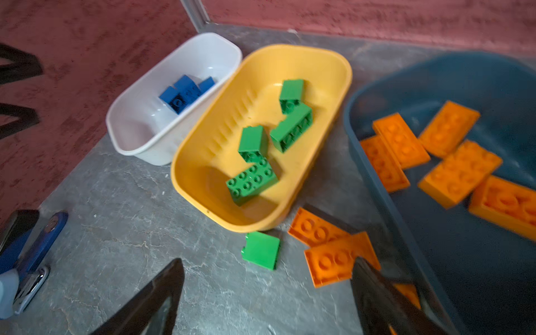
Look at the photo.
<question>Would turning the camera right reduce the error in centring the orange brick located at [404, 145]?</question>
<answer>Yes.</answer>
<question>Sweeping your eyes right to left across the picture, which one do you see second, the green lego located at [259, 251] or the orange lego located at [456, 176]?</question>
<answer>The green lego.</answer>
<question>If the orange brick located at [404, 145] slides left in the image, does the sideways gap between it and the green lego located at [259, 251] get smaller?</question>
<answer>Yes.</answer>
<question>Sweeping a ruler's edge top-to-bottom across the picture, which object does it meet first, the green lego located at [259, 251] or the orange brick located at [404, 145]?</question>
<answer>The orange brick.</answer>
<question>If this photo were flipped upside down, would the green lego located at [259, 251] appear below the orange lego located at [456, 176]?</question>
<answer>No.</answer>
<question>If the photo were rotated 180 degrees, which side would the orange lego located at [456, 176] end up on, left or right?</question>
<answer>Left.</answer>
